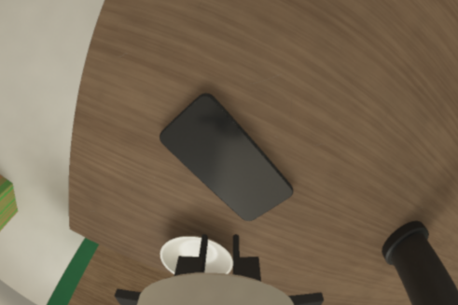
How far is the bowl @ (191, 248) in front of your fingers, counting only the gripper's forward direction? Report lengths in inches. about 4.4 inches
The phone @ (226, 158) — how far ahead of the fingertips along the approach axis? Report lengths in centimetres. about 10.3 centimetres
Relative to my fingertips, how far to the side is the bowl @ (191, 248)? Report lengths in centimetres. left: 5.0 centimetres
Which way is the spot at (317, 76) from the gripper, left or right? right
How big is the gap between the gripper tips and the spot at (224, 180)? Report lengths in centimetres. about 10.5 centimetres
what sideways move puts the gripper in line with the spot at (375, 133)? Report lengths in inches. right: 6.6 inches
